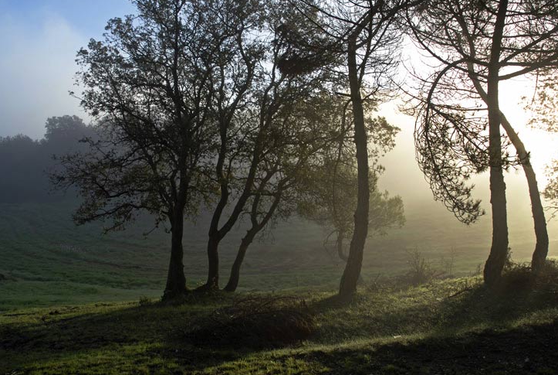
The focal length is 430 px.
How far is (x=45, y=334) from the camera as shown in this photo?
1358 centimetres

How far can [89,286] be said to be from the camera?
4180 cm

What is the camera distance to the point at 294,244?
71.0 m

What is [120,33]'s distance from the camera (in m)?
19.7

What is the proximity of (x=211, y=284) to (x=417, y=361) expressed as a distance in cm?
1373

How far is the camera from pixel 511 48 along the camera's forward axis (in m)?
13.8

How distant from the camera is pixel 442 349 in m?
8.44

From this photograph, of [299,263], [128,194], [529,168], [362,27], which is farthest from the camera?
[299,263]

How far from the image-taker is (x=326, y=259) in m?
61.8

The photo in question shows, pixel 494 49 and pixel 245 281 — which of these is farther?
pixel 245 281

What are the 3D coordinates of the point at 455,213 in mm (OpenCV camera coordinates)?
(5191, 748, 12875)

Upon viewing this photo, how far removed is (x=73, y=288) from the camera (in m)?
40.3

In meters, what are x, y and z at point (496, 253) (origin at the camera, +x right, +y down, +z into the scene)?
(7.37, 2.25, 14.88)

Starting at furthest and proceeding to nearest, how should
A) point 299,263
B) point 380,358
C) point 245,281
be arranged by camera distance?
point 299,263
point 245,281
point 380,358

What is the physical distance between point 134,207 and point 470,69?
52.4ft

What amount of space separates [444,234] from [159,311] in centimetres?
6335

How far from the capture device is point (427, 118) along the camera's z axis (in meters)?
12.3

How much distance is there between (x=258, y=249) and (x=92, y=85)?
52424mm

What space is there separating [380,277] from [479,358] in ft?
95.9

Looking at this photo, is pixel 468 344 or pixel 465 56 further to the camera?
pixel 465 56

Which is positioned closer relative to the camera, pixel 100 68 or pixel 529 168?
pixel 529 168

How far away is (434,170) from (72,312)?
17.5 m

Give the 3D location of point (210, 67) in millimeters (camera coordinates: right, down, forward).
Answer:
(-3118, -5425, 19642)
